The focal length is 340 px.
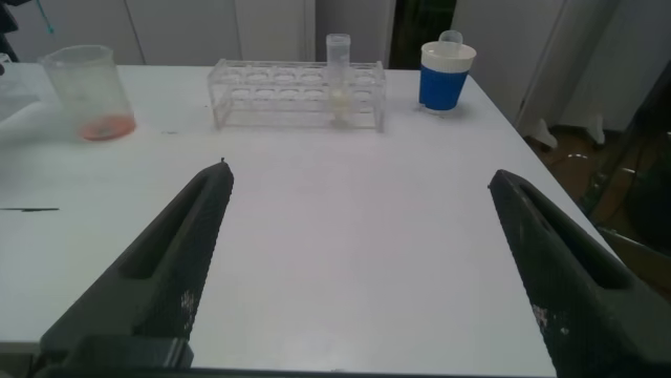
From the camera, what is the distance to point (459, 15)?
139.5cm

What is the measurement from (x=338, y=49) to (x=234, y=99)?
0.17 m

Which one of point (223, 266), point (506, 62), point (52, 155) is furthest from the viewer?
point (506, 62)

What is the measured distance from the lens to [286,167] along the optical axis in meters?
0.41

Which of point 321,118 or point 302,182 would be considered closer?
point 302,182

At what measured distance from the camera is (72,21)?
1226mm

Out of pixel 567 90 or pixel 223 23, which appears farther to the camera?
pixel 567 90

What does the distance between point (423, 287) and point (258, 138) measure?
295 mm

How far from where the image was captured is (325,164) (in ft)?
1.38

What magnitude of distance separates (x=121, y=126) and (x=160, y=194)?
161mm

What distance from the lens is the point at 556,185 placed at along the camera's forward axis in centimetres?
39.5

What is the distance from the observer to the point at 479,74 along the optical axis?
1.53 m

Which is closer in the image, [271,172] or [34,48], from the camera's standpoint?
[271,172]

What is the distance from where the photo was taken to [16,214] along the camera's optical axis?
0.35 meters

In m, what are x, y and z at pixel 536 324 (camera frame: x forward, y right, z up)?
(0.263, 0.159, -0.103)

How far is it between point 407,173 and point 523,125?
1.53 metres

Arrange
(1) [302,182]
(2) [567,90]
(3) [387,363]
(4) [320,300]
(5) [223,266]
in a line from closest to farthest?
(3) [387,363]
(4) [320,300]
(5) [223,266]
(1) [302,182]
(2) [567,90]

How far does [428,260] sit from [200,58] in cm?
137.8

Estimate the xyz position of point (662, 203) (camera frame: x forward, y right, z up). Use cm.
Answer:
(122.4, 119.6, -3.8)

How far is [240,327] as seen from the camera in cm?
26.0

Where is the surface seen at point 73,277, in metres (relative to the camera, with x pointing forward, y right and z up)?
(0.291, -0.224, -0.073)

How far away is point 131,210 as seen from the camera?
0.35 metres

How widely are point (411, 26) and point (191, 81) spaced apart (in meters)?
2.43
